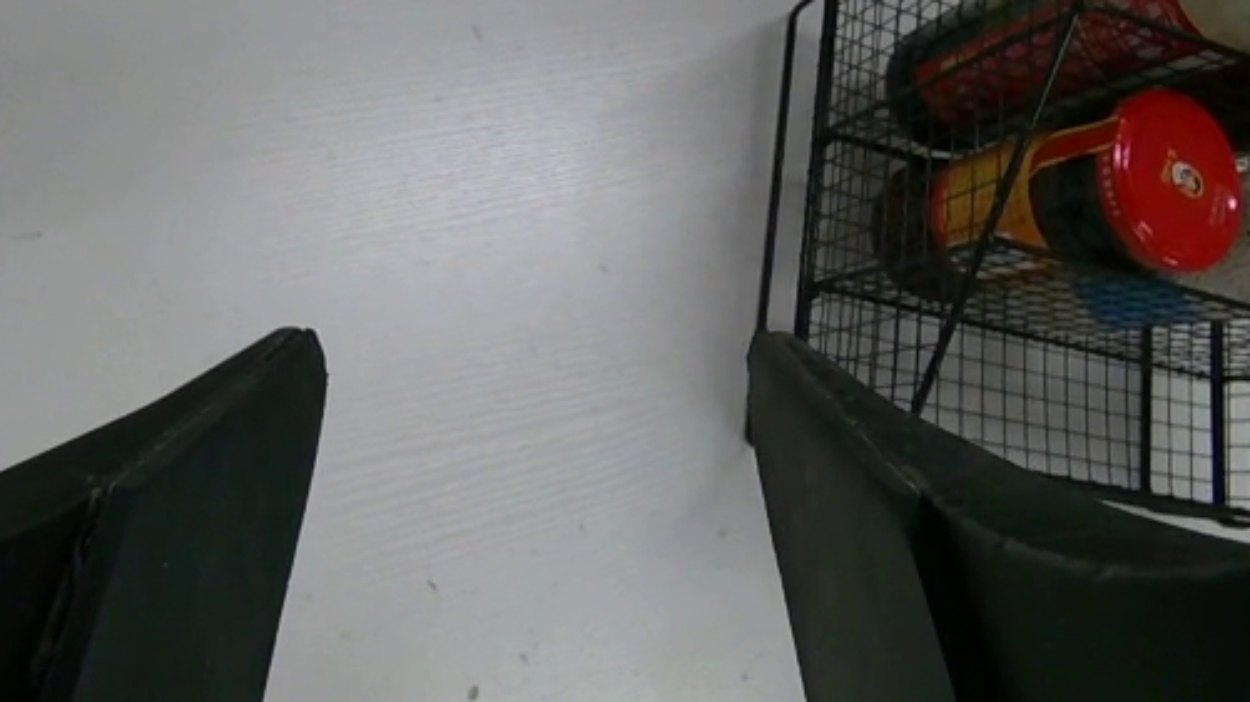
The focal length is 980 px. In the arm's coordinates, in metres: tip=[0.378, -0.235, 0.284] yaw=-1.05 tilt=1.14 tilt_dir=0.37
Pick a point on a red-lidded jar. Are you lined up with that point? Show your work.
Red-lidded jar: pixel (1131, 190)
Where the gripper would land if it went straight down: (348, 425)
Gap right in the image ≈ 0.237 m
Gap up in the image ≈ 0.072 m
Image right, in the arm's axes = (cos(yaw), sin(yaw)) = (cos(-1.05), sin(-1.05)) = (0.498, -0.867)
Image up, in the arm's axes = (-sin(yaw), cos(yaw)) = (0.867, 0.498)
Move = gap right × image right + gap up × image up = 0.237 × (0.498, -0.867) + 0.072 × (0.867, 0.498) = (0.180, -0.170) m
Target = tip + move = (0.378, -0.235) + (0.180, -0.170) = (0.558, -0.405) m
Distance to move = √(0.180² + (-0.170)²) = 0.248 m
Lined up (within 0.02 m)? 0.248 ≥ 0.02, so no
